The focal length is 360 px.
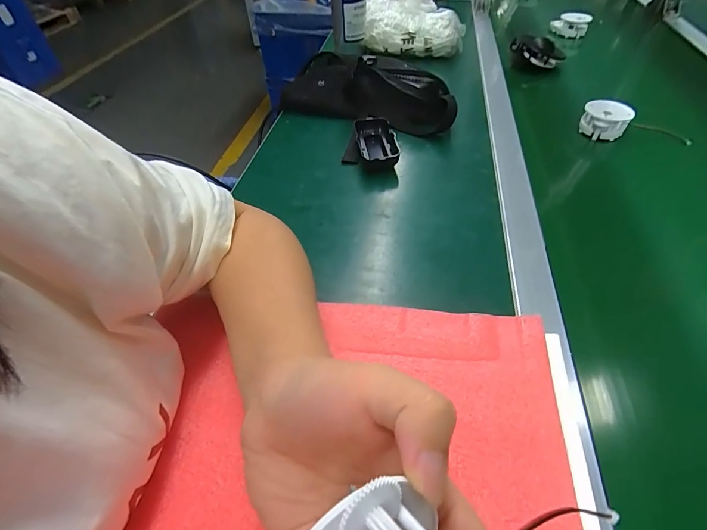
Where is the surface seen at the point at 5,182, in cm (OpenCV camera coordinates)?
(-15.6, -3.7, 16.1)

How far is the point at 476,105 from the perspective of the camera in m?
0.592

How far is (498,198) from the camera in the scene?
448 mm

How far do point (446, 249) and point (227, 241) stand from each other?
0.769 feet

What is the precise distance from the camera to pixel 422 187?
48.4cm

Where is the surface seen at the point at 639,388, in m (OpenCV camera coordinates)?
(0.883, 0.381, 1.103)

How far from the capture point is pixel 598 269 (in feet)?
3.565

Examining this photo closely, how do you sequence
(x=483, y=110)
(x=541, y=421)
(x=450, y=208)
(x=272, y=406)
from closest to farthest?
(x=272, y=406)
(x=541, y=421)
(x=450, y=208)
(x=483, y=110)

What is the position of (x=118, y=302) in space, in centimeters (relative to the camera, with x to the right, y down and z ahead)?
(-14.2, 2.3, 21.7)

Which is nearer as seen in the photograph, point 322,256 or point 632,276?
point 322,256

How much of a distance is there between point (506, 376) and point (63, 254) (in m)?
0.297

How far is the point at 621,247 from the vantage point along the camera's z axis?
3.283ft

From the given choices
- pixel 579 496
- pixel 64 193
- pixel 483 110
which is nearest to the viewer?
pixel 64 193

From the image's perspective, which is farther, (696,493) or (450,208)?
(696,493)

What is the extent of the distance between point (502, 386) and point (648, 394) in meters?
1.169

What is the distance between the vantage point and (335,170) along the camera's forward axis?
512mm

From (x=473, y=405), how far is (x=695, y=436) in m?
1.180

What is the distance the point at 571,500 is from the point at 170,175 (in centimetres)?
35.1

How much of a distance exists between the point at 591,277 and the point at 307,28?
1580 millimetres

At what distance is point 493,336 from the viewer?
30.2 cm

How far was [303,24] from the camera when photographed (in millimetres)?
1666

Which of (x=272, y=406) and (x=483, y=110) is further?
(x=483, y=110)

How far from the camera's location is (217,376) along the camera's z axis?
299mm
